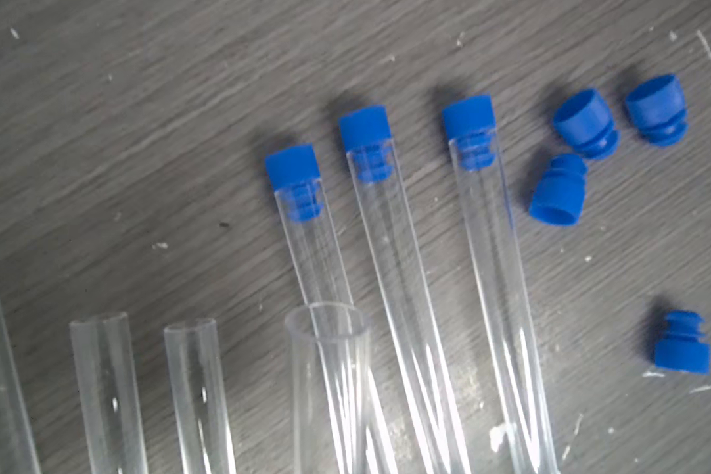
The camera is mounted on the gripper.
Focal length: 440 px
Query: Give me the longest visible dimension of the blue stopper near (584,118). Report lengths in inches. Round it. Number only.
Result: 1
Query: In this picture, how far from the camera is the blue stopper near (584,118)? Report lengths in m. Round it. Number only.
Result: 0.14
